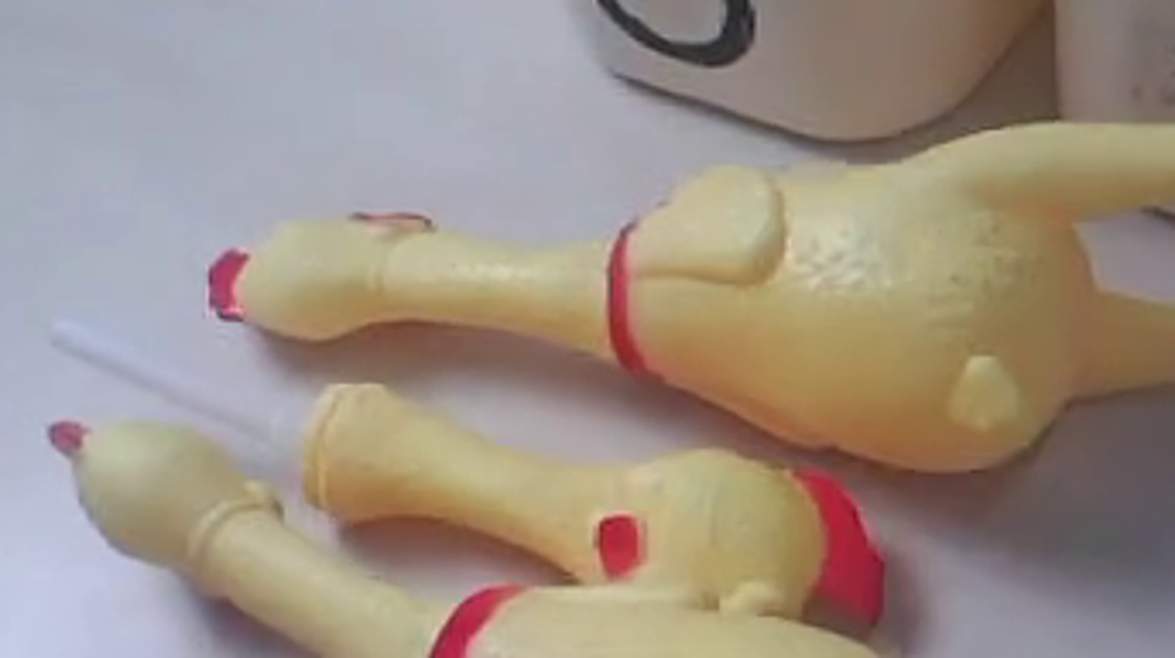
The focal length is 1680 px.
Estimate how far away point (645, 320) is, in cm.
45.5
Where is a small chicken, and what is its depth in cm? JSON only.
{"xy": [909, 313], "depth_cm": 40.5}
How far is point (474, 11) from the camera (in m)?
0.640
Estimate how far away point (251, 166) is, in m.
0.611
